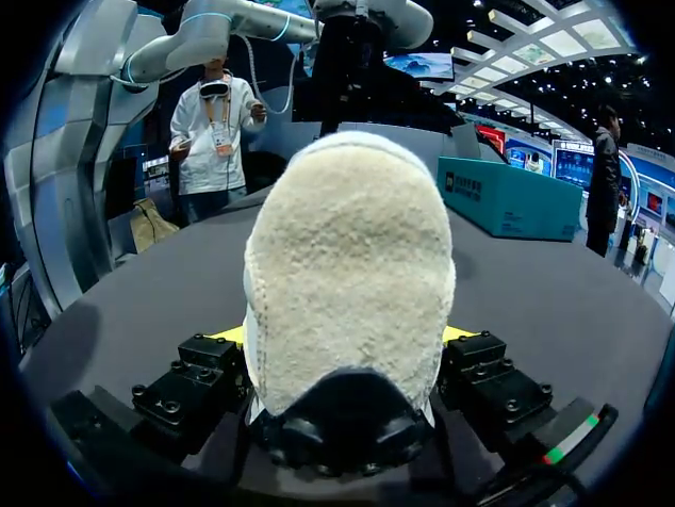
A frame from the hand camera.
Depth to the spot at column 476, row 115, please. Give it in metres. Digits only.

3.47

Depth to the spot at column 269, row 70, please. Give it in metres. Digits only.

2.15

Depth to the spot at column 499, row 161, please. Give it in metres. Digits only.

2.19

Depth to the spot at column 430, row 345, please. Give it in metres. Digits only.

0.06

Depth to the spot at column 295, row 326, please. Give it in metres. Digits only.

0.06

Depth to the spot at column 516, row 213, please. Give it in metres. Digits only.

0.33

